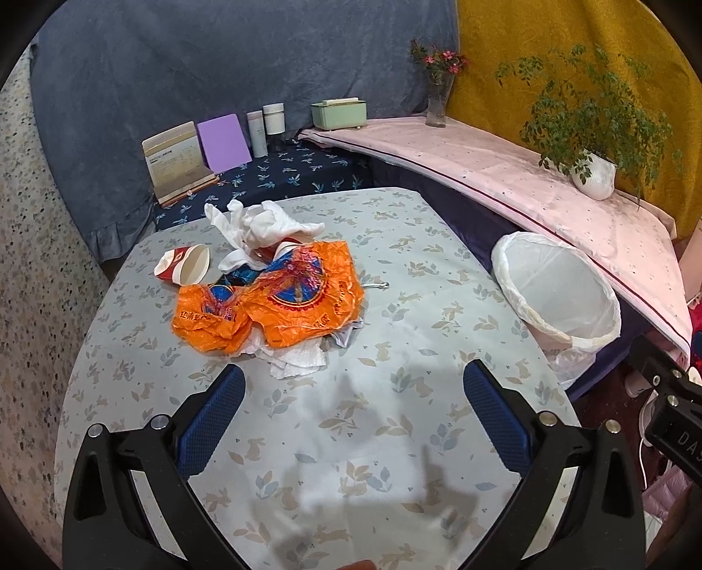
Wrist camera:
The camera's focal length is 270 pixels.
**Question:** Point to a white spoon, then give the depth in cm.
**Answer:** I don't see any white spoon in this image.

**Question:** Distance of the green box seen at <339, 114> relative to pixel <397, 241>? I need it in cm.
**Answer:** Around 72.4 cm.

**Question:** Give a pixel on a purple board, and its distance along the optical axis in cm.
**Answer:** <224, 143>, 81.7 cm

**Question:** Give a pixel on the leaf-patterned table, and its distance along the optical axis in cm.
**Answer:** <351, 439>, 21.2 cm

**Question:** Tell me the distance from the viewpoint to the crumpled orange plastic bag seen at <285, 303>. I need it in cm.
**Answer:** Looks like 26.7 cm.

